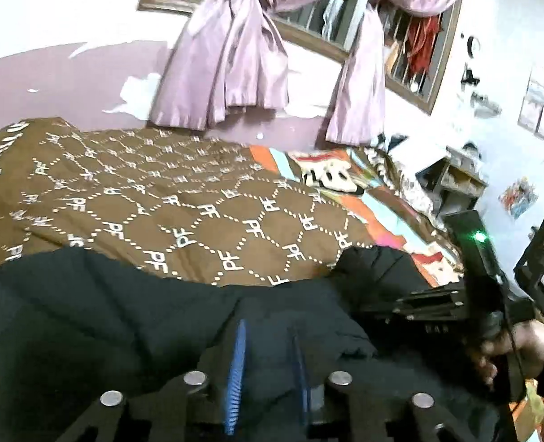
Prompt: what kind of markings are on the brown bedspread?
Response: light-coloured repeating geometric motifs

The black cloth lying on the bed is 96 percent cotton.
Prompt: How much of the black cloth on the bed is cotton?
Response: The black cloth is 96 percent cotton.

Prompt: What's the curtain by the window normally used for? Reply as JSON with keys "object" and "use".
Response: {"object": "curtain", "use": "covering a window to block light and give privacy"}

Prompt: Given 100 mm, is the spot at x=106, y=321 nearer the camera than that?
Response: no

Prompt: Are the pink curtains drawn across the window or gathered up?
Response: The pink curtains are gathered up.

